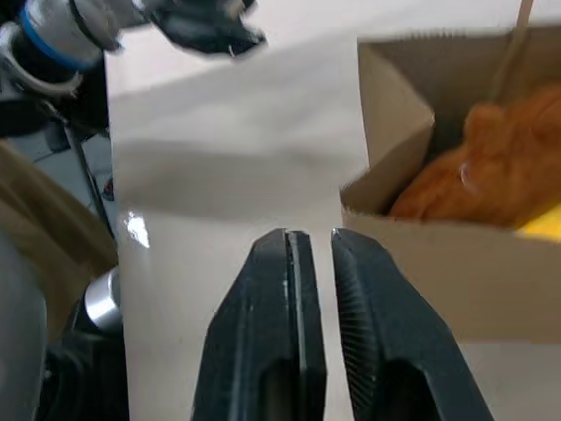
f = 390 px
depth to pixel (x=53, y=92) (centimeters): 33.8
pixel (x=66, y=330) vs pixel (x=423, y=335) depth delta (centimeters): 34.8
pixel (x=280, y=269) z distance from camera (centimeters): 7.4
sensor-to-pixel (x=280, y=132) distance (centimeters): 33.8
